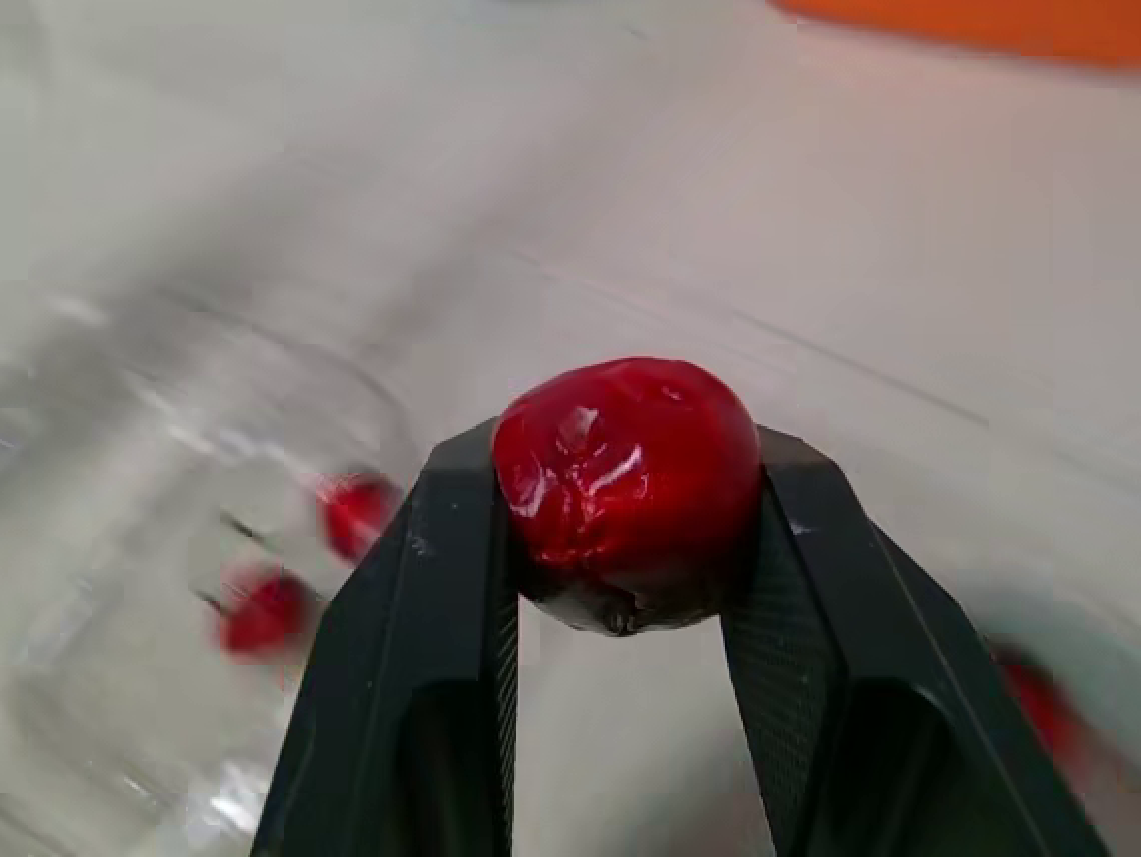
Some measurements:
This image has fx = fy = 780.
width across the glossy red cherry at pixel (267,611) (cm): 3.4
